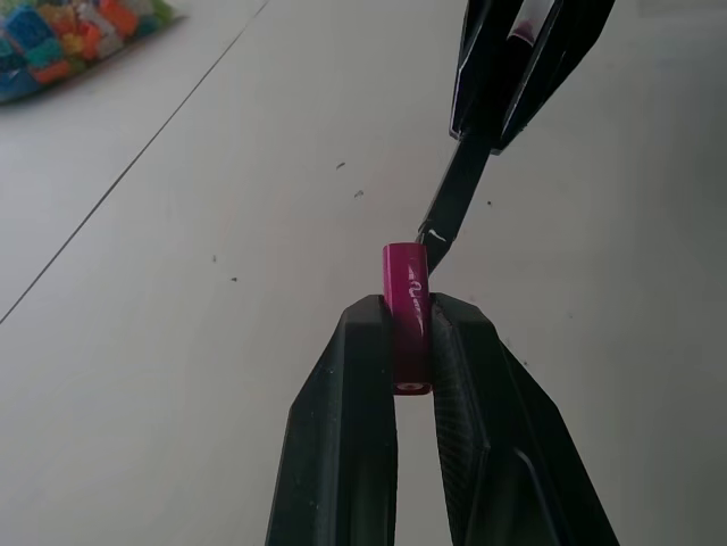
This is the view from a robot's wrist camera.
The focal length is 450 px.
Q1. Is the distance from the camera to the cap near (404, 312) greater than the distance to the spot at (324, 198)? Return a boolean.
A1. False

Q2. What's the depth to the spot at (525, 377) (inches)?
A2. 2.8 in

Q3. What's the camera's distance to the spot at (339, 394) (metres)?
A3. 0.067 m

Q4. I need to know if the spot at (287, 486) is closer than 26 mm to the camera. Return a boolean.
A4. False

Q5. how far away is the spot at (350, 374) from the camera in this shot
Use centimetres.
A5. 6.9 cm

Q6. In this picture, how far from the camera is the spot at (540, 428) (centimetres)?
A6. 6.3 cm

